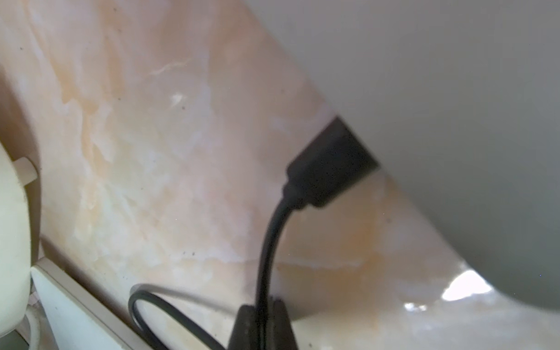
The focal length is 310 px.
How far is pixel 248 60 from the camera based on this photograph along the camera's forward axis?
65 millimetres

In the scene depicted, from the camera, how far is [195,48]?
69 mm

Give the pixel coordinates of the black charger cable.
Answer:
[268,245]

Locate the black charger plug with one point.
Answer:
(331, 163)

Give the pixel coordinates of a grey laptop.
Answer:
(494, 48)

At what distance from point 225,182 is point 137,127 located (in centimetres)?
3.3

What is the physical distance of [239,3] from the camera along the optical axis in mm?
60

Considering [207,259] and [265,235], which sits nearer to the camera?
[265,235]

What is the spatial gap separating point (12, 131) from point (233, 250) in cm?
12.6

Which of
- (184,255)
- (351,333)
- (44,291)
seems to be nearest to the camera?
(351,333)

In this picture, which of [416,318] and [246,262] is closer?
[416,318]

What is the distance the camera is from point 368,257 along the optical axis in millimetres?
75

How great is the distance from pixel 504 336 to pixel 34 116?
165mm

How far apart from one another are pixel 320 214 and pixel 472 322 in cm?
3.7

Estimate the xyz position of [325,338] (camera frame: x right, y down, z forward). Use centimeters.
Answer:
(1.3, 4.5, 9.6)

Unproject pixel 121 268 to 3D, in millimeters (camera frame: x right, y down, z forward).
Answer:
(-75, 40, 144)

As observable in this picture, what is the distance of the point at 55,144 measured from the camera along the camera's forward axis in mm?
122

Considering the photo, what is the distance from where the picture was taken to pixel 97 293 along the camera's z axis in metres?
0.175

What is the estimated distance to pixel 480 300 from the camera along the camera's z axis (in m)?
0.067

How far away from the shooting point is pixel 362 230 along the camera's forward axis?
0.072 metres
